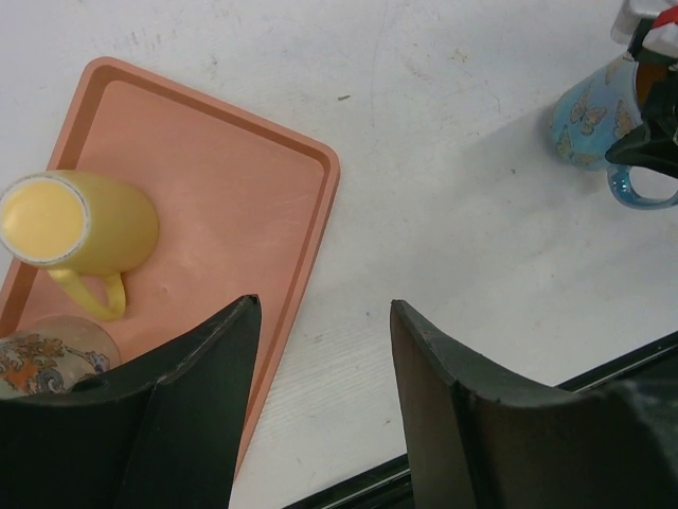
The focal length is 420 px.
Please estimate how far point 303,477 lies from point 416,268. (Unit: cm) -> About 22.7 centimetres apart.
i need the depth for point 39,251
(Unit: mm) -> Estimated at 256 millimetres.
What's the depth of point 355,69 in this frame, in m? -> Maybe 0.400 metres.
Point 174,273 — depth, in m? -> It's about 0.366 metres away.
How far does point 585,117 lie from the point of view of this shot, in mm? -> Looks like 346 millimetres.
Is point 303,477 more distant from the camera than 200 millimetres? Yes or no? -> yes
